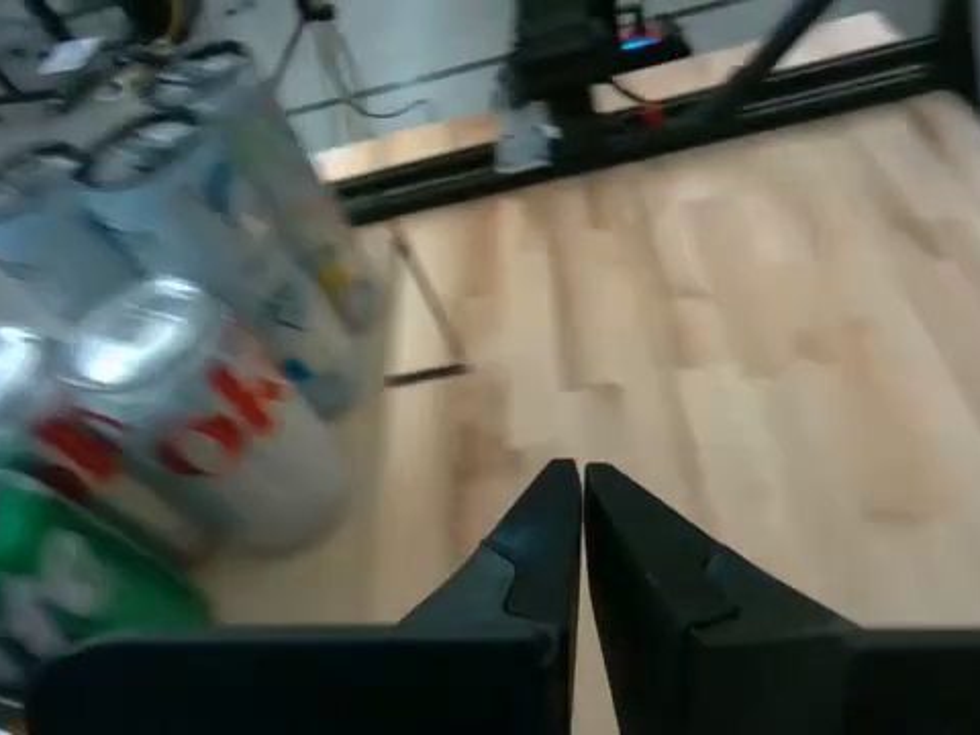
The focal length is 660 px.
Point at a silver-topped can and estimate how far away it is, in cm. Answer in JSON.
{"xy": [209, 82], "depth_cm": 28.1}
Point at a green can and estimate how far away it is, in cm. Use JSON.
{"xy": [5, 578], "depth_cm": 19.9}
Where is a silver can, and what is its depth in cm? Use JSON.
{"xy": [184, 395], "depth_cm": 22.8}
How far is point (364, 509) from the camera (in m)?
0.313
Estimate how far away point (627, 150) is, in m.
0.670
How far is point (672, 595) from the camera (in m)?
0.064
